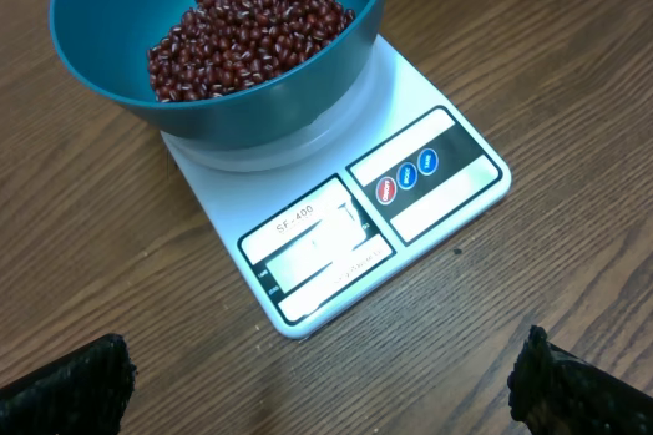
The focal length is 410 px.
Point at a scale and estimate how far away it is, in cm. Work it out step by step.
Pixel: (333, 202)
Opposite edges: (223, 241), (449, 102)
Size in pixels = √((449 − 223)² + (241 − 102)²) = 265 px
Real size ≈ 15.2 cm
Depth = focal length × real size ÷ size in pixels = 410 × 15.2 ÷ 265 = 23.5 cm
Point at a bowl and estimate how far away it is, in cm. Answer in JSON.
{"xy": [109, 23], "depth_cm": 22.3}
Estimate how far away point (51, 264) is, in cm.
25.9
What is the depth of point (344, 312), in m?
0.22
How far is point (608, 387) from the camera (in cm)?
7.0
